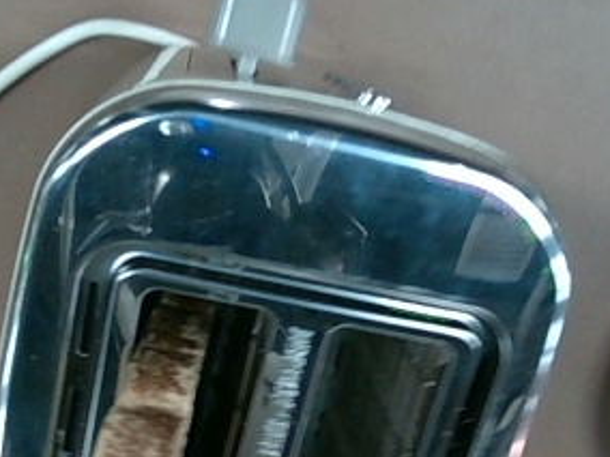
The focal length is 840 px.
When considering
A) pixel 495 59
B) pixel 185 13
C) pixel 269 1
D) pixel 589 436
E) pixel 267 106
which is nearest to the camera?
pixel 267 106

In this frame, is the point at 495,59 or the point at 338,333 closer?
the point at 338,333

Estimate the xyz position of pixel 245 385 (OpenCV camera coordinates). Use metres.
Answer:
(-0.017, 0.044, 0.232)

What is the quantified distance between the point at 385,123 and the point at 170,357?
0.281 feet

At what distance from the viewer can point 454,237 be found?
22.3 centimetres

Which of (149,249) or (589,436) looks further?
(589,436)

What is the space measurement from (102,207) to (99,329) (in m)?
0.033

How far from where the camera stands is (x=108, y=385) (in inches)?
8.73

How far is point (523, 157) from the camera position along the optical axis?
414mm

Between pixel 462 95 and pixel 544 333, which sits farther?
pixel 462 95

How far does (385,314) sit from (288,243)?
0.111 feet

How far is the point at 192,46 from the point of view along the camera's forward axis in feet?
1.236

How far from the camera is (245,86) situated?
0.217 m

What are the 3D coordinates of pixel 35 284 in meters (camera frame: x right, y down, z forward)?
(-0.070, 0.015, 0.213)

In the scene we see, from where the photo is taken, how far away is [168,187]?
21.0 centimetres

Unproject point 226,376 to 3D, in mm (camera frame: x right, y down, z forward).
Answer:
(-22, 42, 232)

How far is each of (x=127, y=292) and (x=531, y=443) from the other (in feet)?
1.028

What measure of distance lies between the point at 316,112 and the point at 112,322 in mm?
77

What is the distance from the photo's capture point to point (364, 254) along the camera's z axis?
0.723ft

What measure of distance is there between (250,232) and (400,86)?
202mm

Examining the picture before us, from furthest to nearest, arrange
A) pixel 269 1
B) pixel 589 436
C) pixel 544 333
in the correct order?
pixel 589 436
pixel 269 1
pixel 544 333

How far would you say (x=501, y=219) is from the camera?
0.224m

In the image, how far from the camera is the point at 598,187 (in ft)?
1.388
